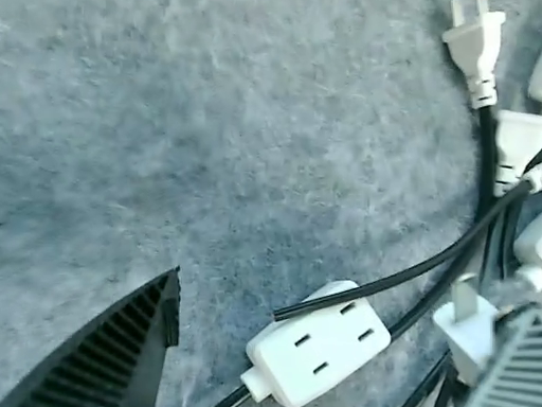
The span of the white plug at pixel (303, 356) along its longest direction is 55 mm.
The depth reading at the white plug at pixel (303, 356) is 175 mm.
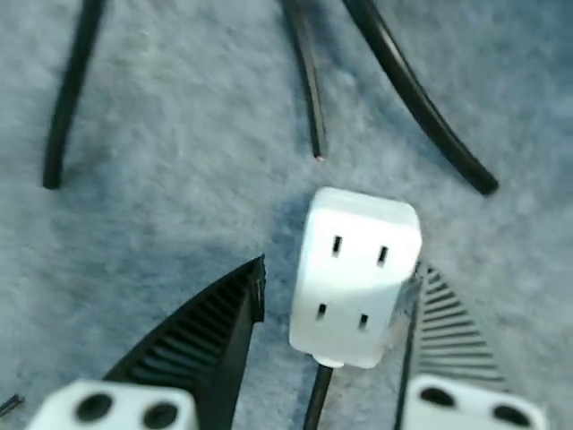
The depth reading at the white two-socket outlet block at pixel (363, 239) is 111 mm.
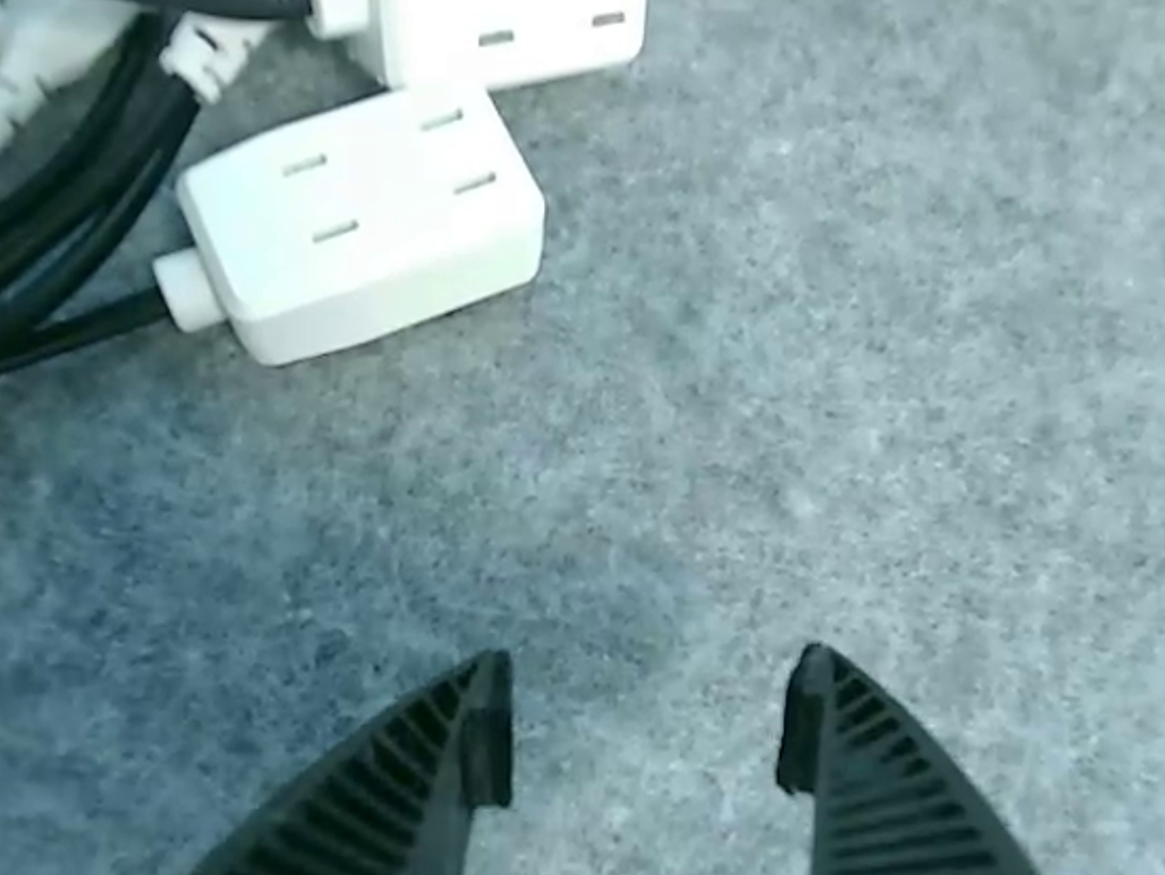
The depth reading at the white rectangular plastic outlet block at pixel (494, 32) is 154 mm.
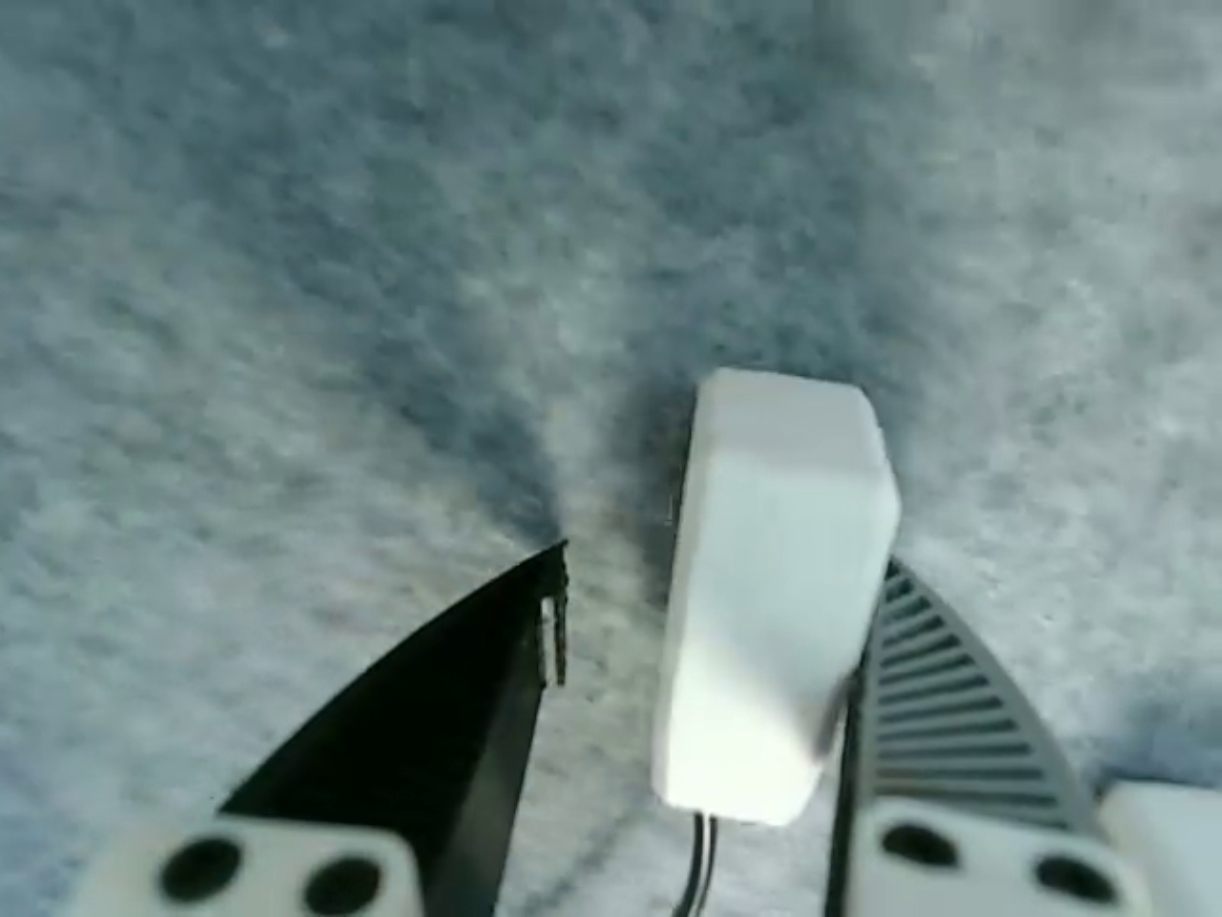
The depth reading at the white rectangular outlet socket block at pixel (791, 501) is 110 mm.
